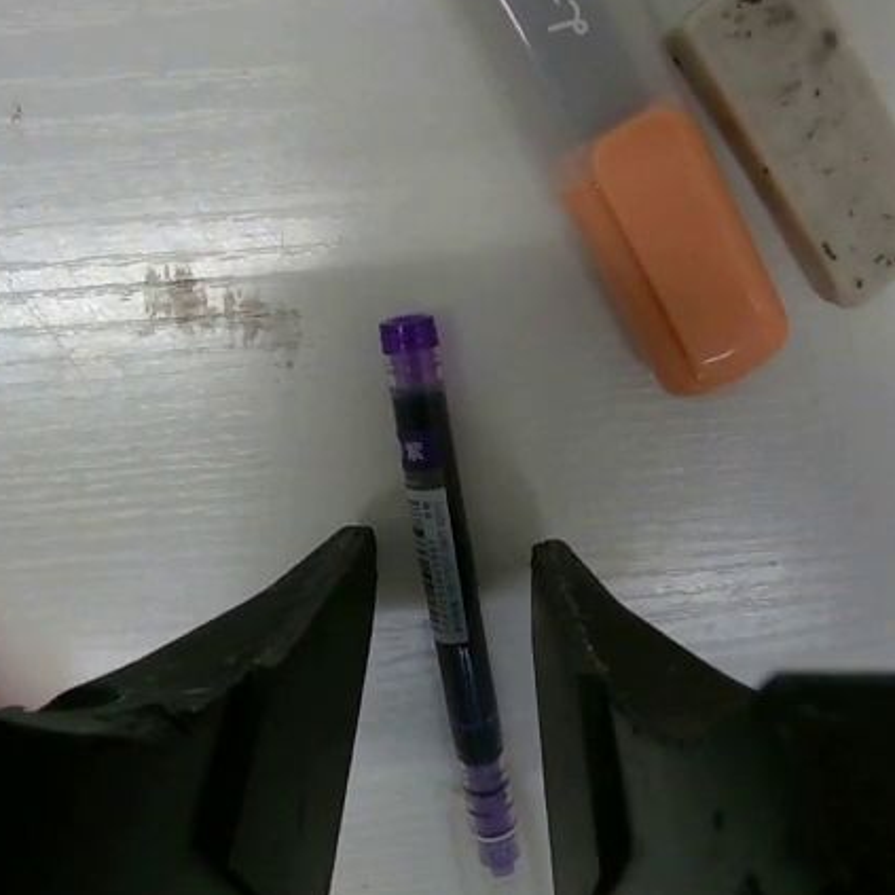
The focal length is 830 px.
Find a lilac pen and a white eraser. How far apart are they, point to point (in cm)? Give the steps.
Lilac pen: at (407, 335), depth ≈ 13.6 cm
White eraser: at (764, 49), depth ≈ 12.3 cm
Difference in the image plane ≈ 6.8 cm
Depth difference = 13.6 − 12.3 = 1.3 cm
Distance = √(difference in the image plane² + depth difference²) = √(6.8² + 1.3²) = 6.9 cm
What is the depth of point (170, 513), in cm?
14.7
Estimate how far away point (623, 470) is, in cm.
15.2
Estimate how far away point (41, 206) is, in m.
0.130
